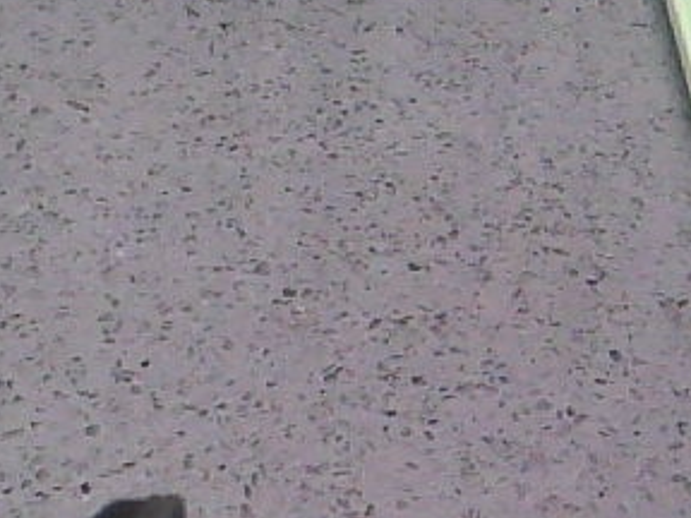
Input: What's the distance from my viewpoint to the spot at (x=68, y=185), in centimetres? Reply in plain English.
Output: 29.5 cm, roughly.
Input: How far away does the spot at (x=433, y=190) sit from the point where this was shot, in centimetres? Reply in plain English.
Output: The camera is 30.3 cm from the spot at (x=433, y=190).
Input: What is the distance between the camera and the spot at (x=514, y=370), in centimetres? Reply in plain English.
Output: Estimated at 26.7 cm.
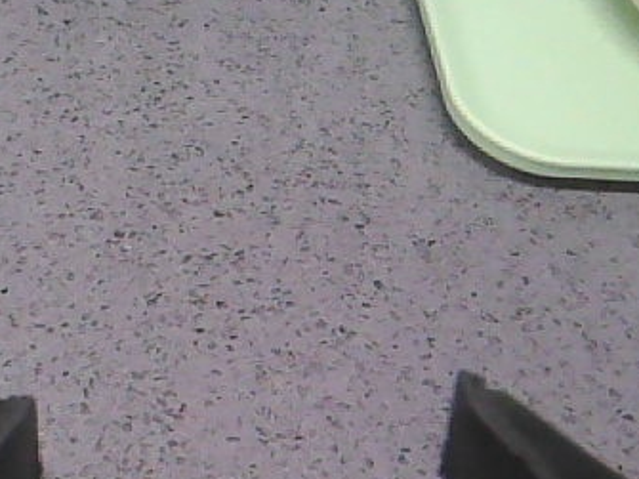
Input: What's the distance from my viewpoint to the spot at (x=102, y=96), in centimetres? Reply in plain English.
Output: 30.7 cm, roughly.
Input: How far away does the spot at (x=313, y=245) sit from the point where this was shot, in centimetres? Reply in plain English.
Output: The camera is 28.4 cm from the spot at (x=313, y=245).
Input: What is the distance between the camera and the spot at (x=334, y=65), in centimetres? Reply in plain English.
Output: Estimated at 33.9 cm.
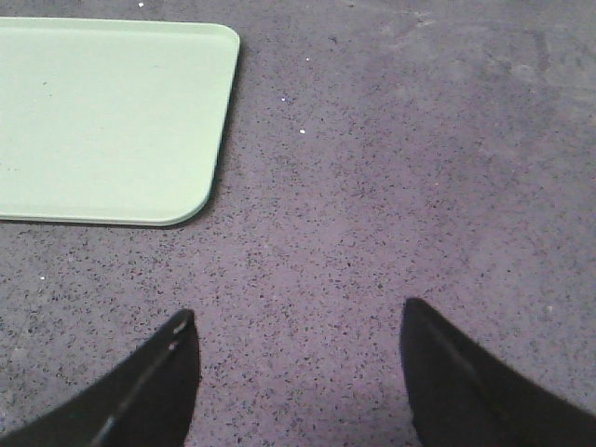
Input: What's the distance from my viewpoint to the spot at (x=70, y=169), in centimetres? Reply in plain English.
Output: 37.9 cm, roughly.
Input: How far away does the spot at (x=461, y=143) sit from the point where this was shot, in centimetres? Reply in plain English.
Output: The camera is 40.5 cm from the spot at (x=461, y=143).
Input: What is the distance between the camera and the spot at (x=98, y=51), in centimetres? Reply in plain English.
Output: Estimated at 48.0 cm.
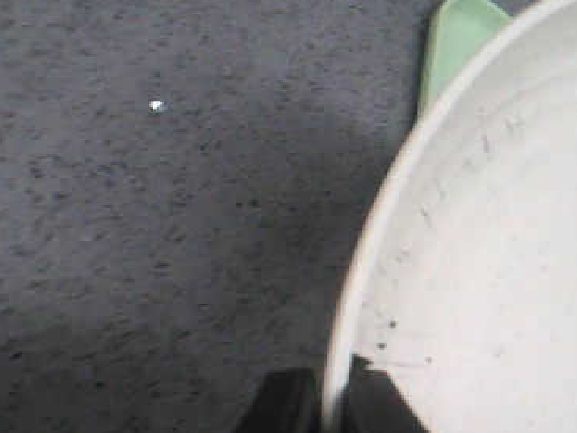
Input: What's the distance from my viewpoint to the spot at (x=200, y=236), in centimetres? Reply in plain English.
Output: 26.9 cm, roughly.
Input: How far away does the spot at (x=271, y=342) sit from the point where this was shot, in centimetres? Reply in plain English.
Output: The camera is 27.2 cm from the spot at (x=271, y=342).
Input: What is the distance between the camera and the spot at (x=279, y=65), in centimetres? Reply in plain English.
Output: Estimated at 32.0 cm.
